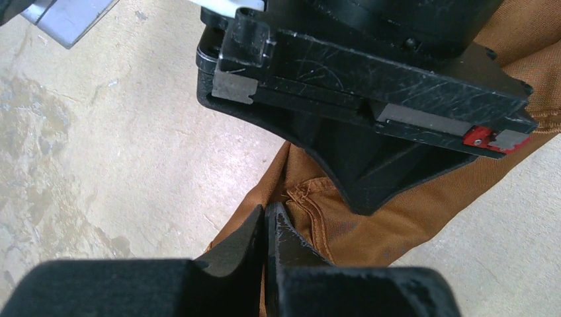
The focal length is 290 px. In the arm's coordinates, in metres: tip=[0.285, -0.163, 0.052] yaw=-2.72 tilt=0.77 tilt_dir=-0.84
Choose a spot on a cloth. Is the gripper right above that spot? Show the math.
Cloth: at (359, 240)
Going straight down, the gripper lands at: (290, 193)
Error right in the picture ≈ 0.046 m
Error up in the picture ≈ -0.020 m
Picture right, in the arm's axes = (cos(yaw), sin(yaw)) = (cos(-2.72), sin(-2.72)) = (-0.912, -0.409)
Picture up, in the arm's axes = (-sin(yaw), cos(yaw)) = (0.409, -0.912)
Move = error right × picture right + error up × picture up = 0.046 × (-0.912, -0.409) + (-0.020) × (0.409, -0.912) = (-0.050, -0.001) m
New position = tip + move = (0.285, -0.163) + (-0.050, -0.001) = (0.235, -0.164) m
Distance to move = √((-0.050)² + (-0.001)²) = 0.050 m
Lined up (within 0.02 m)? 0.050 ≥ 0.02, so no
